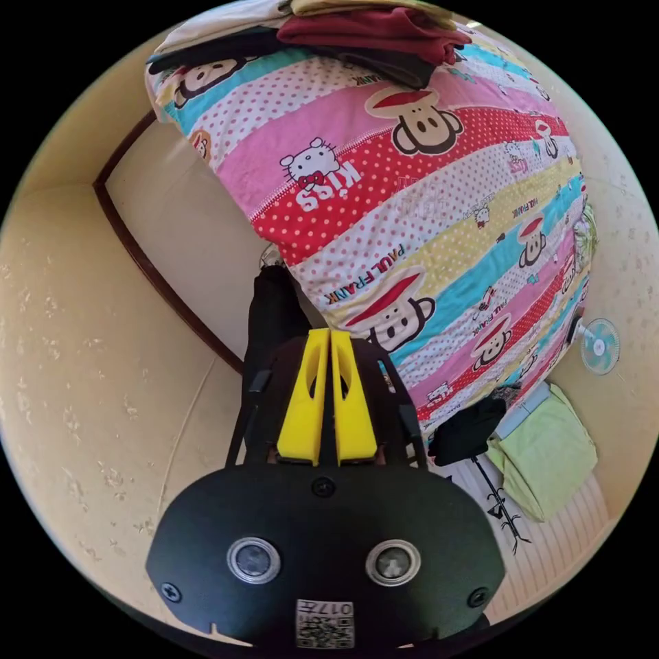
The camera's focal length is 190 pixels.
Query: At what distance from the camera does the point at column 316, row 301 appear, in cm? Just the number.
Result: 36.8
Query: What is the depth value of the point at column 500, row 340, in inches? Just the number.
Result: 20.4
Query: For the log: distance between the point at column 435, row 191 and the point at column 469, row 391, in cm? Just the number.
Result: 67.3
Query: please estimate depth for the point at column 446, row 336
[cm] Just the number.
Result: 45.4
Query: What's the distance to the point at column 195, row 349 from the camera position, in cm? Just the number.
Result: 81.3
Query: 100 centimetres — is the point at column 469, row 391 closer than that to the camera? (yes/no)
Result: yes
